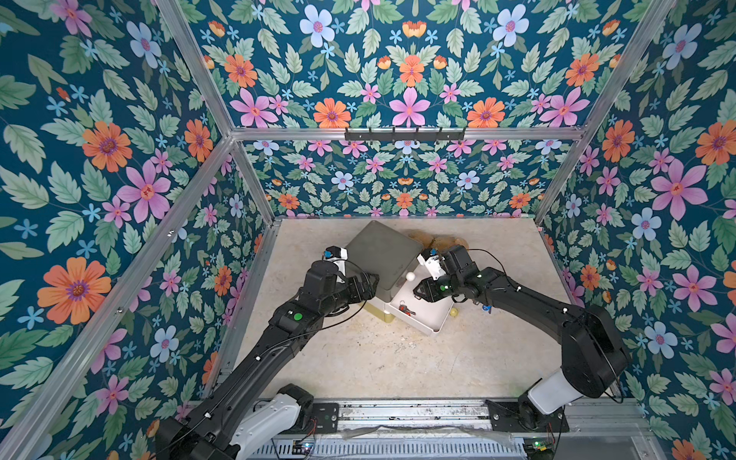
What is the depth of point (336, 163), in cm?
106.5
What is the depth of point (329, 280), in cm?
57.5
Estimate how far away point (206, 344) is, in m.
0.866
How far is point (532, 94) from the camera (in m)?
0.866
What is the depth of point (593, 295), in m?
0.948
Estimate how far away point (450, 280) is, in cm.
73.8
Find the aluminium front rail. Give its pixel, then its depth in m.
(378, 428), 0.740 m
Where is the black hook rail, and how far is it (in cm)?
(370, 135), 94.0 cm
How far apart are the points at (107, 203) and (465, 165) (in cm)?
102.4
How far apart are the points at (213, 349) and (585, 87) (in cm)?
142.1
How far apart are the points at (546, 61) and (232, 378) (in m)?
1.068
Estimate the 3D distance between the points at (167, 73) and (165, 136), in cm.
16.3
